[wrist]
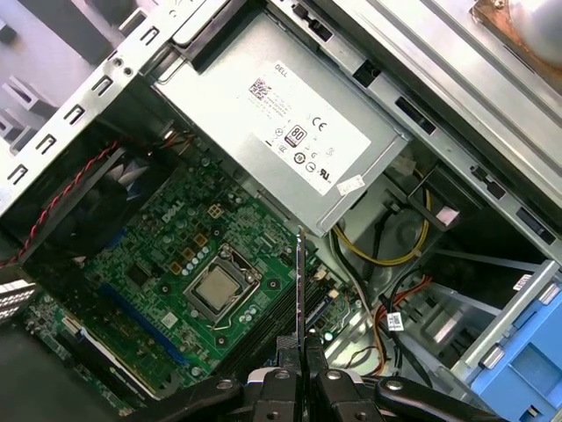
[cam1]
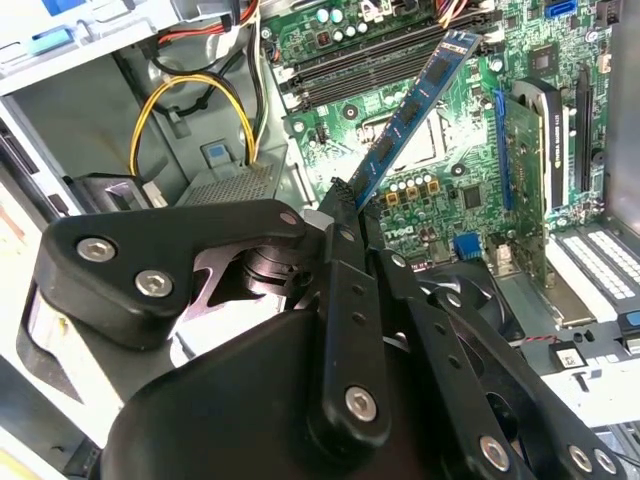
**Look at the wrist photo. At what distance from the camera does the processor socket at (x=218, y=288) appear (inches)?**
~13.3 inches

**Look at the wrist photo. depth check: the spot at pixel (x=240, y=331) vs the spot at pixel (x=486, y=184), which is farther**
the spot at pixel (x=240, y=331)

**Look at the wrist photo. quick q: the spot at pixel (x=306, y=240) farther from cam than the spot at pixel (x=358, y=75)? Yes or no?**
yes

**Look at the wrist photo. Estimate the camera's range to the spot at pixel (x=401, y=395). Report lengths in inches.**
~3.8 inches

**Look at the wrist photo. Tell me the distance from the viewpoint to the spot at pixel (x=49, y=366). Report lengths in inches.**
~12.9 inches

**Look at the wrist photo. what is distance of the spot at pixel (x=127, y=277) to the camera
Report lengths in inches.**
~13.4 inches

